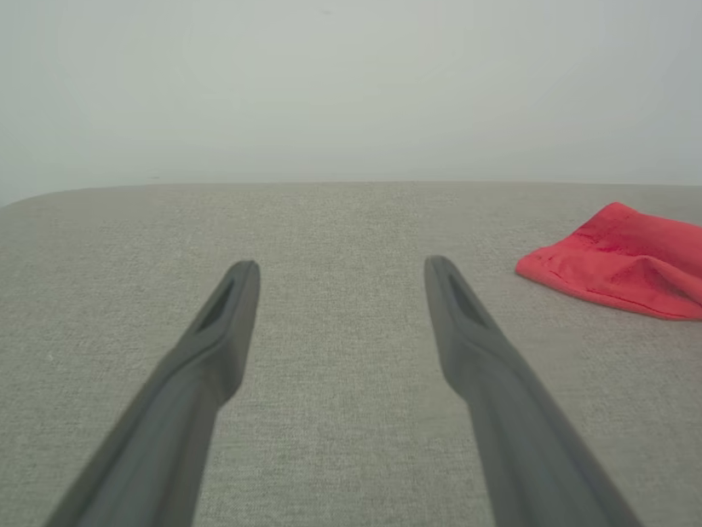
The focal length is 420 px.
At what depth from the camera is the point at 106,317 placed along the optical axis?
284mm

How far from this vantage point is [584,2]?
1.653 feet

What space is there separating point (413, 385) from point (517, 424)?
7.14 inches

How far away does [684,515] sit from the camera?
0.189 m

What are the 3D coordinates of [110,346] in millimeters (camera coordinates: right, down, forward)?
(-149, 52, 263)

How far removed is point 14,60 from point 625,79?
0.834m

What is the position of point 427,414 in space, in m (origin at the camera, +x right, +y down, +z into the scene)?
(0.041, 0.081, 0.227)

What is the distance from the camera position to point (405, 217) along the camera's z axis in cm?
39.0

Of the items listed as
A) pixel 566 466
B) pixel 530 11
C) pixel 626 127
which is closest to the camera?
pixel 566 466

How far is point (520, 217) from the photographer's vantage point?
393mm

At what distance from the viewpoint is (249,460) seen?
0.208 m

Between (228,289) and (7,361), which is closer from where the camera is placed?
(228,289)

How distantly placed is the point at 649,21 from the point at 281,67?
0.497m

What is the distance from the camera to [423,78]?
55.7 cm

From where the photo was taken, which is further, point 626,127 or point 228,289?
point 626,127

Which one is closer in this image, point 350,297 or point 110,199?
point 350,297

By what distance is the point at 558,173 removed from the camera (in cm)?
64.4

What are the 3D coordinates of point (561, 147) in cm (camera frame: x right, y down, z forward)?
(32.1, -17.6, 62.1)

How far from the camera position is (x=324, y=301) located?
292 millimetres

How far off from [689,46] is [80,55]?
82.5 centimetres

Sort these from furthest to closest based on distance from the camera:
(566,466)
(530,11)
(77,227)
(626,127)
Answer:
(626,127) > (530,11) > (77,227) > (566,466)

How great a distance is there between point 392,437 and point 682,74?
67.4 centimetres

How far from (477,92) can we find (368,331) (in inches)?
17.45
